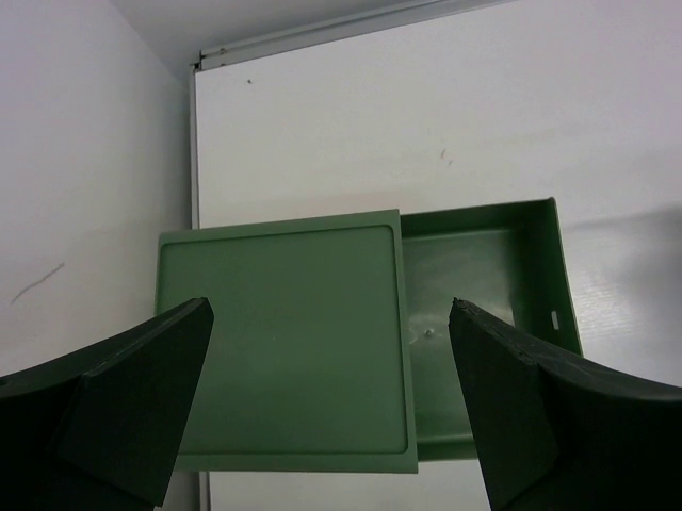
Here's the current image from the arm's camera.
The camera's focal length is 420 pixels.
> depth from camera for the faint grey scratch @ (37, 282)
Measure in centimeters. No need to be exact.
About 42 cm from the camera.
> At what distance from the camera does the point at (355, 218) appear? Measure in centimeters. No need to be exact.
About 32 cm.
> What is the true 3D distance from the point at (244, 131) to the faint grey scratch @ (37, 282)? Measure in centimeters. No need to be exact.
It comes to 33 cm.
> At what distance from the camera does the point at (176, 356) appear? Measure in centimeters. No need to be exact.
Around 12 cm.
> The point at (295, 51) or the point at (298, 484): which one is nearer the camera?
Pretty sure it's the point at (298, 484).
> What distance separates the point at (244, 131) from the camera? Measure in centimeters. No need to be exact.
About 62 cm.
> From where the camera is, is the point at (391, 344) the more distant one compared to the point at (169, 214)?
No
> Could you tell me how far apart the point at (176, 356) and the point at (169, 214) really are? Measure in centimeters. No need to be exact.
It comes to 60 cm.
